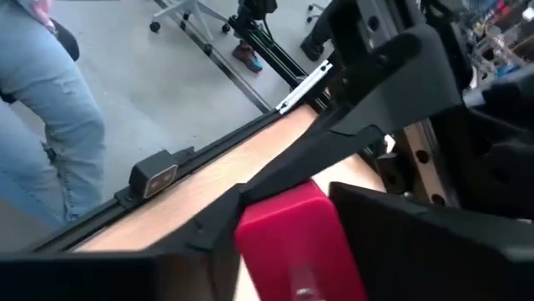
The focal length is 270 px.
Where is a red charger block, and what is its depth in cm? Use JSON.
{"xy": [292, 243], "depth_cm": 8.0}
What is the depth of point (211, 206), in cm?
8.2
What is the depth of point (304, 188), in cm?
9.3
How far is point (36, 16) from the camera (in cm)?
61.9
